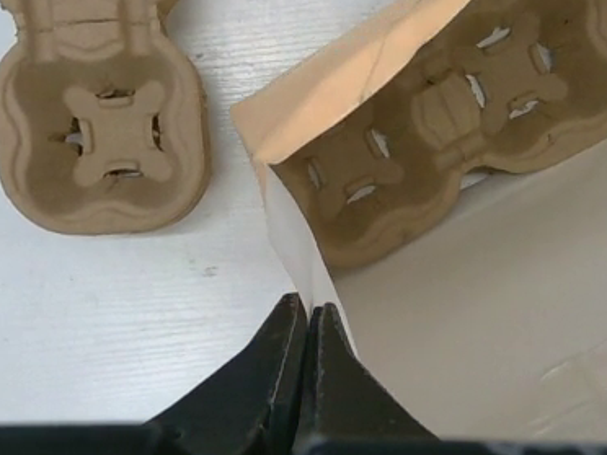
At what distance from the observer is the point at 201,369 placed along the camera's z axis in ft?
1.34

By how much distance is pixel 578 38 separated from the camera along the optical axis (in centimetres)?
34.0

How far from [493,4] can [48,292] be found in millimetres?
313

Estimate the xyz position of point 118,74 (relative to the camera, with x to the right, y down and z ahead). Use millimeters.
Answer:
(-99, -82, 348)

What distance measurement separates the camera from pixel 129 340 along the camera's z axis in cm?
40.5

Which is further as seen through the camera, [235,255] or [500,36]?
[235,255]

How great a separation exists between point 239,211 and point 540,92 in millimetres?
189

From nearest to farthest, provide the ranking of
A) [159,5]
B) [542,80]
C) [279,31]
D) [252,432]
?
[252,432]
[159,5]
[542,80]
[279,31]

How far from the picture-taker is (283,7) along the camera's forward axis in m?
0.39

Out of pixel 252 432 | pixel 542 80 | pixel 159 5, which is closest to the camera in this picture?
pixel 252 432

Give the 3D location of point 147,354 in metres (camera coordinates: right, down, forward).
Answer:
(-0.098, 0.080, 0.407)

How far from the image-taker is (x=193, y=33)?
38.7 centimetres

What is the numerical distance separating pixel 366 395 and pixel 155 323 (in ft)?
1.10

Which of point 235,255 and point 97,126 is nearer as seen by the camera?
point 97,126

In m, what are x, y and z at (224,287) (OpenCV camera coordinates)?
(-0.049, 0.038, 0.403)

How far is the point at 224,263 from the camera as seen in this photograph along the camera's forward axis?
1.316 ft

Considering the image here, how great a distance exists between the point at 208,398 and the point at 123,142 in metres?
0.31

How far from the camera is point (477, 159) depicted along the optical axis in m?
0.35

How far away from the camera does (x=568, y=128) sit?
1.109ft

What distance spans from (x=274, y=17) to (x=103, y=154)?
0.13 metres

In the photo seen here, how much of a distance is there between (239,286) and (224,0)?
0.566ft

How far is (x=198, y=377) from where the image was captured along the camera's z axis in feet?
1.34

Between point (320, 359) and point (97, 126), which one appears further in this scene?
point (97, 126)
